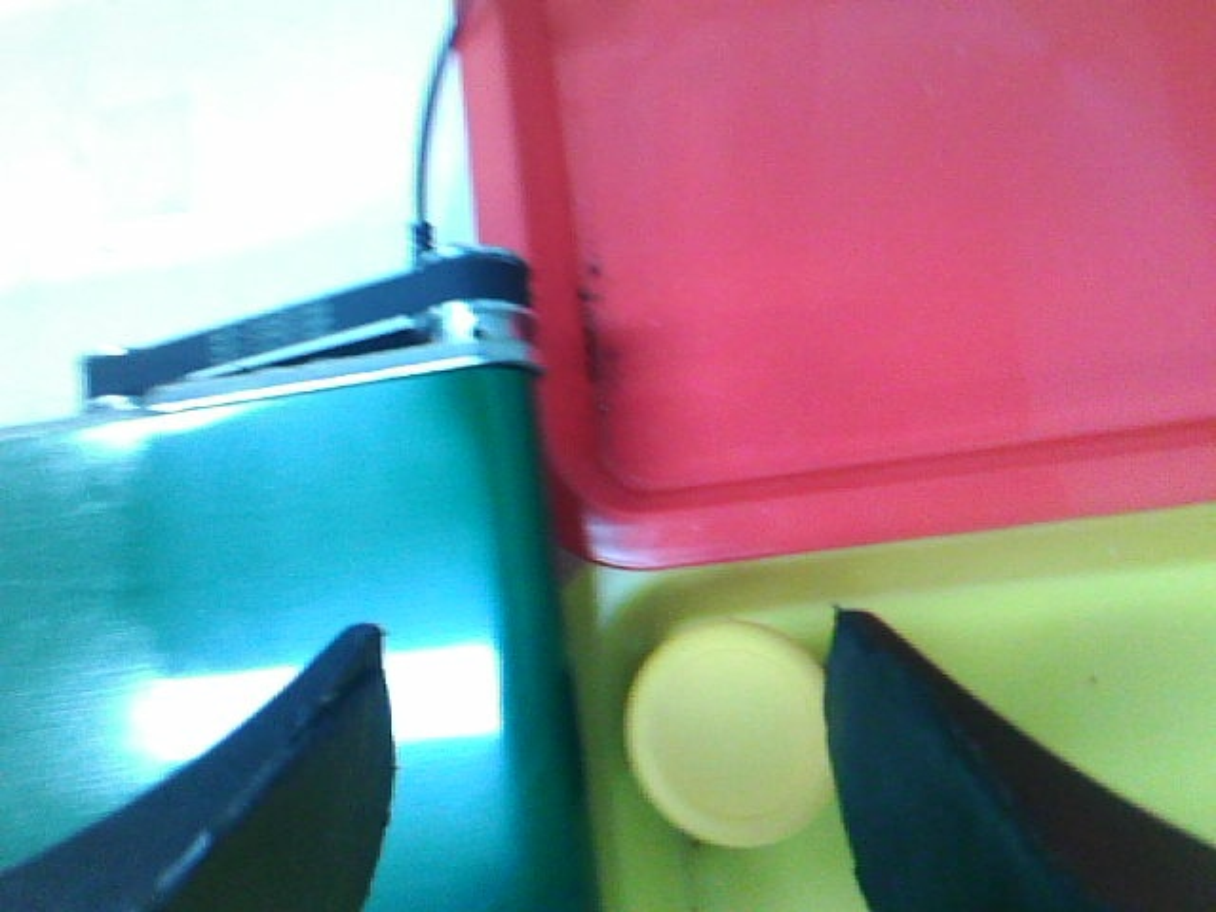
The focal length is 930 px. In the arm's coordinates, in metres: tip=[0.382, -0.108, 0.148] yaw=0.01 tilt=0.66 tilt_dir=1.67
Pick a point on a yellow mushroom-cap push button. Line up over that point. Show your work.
Yellow mushroom-cap push button: at (724, 713)
Going straight down, the gripper lands at: (645, 700)
Gap right in the image: about 0.014 m
Gap up in the image: about -0.002 m
Image right, in the arm's axes = (cos(yaw), sin(yaw)) = (cos(0.01), sin(0.01)) = (1.000, 0.010)
Image up, in the arm's axes = (-sin(yaw), cos(yaw)) = (-0.010, 1.000)
Move = gap right * image right + gap up * image up = 0.014 * (1.000, 0.010) + (-0.002) * (-0.010, 1.000) = (0.014, -0.002) m
Goal = tip + move = (0.382, -0.108) + (0.014, -0.002) = (0.396, -0.110) m
Distance to move = sqrt(0.014^2 + (-0.002)^2) = 0.014 m
Lined up before the move (within 0.02 m)? 0.014 < 0.02, so yes
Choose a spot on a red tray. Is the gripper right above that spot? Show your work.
Red tray: at (871, 257)
Going straight down, the gripper lands at: (645, 700)
Gap right in the image: about 0.065 m
Gap up in the image: about 0.121 m
Image right, in the arm's axes = (cos(yaw), sin(yaw)) = (cos(0.01), sin(0.01)) = (1.000, 0.010)
Image up, in the arm's axes = (-sin(yaw), cos(yaw)) = (-0.010, 1.000)
Move = gap right * image right + gap up * image up = 0.065 * (1.000, 0.010) + 0.121 * (-0.010, 1.000) = (0.064, 0.122) m
Goal = tip + move = (0.382, -0.108) + (0.064, 0.122) = (0.446, 0.014) m
Distance to move = sqrt(0.064^2 + 0.122^2) = 0.138 m
Lined up (within 0.02 m)? 0.138 >= 0.02, so no
